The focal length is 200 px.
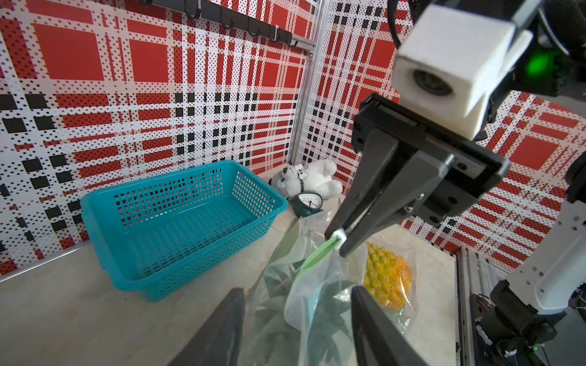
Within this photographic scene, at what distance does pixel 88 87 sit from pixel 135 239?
11.74 inches

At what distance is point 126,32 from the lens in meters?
0.37

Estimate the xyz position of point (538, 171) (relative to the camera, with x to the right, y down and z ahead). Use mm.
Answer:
(658, -23, 557)

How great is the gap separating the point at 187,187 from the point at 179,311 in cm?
29.0

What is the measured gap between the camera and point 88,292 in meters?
0.36

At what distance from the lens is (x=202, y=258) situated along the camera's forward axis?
1.277 ft

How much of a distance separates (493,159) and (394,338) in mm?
126

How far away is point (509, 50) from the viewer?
0.08m

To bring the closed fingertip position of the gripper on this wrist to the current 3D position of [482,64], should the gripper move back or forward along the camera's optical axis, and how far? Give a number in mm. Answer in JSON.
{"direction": "back", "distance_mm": 24}

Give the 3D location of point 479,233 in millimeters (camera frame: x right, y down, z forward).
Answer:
(602, 162, 677)

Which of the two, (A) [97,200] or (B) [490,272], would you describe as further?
(B) [490,272]

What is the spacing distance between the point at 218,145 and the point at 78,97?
1.095 ft

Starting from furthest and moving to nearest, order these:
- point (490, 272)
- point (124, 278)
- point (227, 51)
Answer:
point (490, 272), point (227, 51), point (124, 278)

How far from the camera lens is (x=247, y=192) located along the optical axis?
1.990 ft

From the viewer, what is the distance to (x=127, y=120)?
436 mm

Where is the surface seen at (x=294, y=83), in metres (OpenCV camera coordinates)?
(-0.006, -0.362, 0.815)

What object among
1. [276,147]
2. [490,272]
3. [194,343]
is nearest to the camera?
[194,343]

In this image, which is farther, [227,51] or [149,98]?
[227,51]

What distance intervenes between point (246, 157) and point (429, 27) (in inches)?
29.58

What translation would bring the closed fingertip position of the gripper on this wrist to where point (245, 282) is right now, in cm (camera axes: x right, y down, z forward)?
(-10.8, 15.4, 34.7)

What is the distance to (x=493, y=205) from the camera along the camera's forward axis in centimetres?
63.4

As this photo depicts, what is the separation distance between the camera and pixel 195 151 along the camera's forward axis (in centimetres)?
60.6

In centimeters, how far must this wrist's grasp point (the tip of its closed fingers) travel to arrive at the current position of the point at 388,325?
4.0

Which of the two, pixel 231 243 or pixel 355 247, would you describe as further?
pixel 231 243

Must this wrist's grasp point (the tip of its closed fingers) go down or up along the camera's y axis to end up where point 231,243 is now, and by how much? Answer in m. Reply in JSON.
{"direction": "down", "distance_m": 0.074}

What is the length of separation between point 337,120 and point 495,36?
31.56 inches

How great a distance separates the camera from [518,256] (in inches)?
25.04
